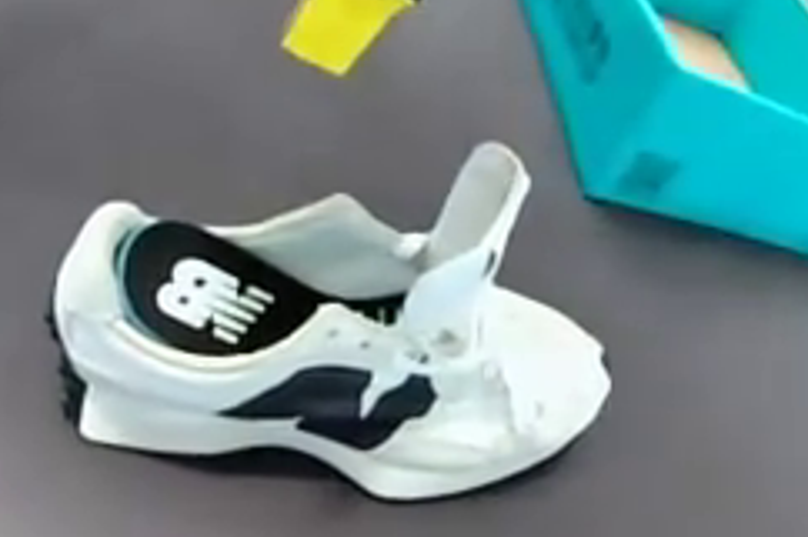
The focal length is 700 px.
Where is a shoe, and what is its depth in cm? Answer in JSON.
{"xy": [325, 335], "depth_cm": 28.2}
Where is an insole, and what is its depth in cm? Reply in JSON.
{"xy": [198, 288], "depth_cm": 30.3}
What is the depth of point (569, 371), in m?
0.356
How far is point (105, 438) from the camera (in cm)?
34.1
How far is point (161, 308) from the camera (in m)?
0.292
